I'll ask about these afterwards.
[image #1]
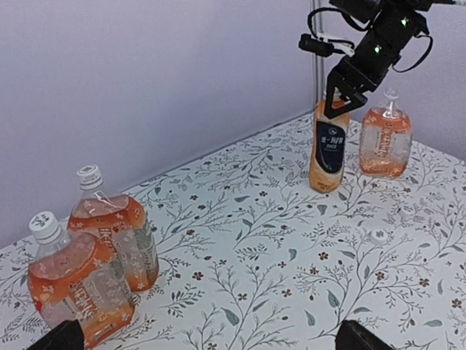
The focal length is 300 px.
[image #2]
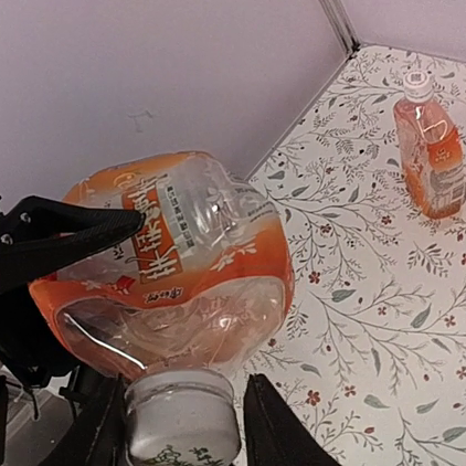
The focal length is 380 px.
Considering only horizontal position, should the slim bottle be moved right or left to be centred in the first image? Right
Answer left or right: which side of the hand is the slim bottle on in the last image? Right
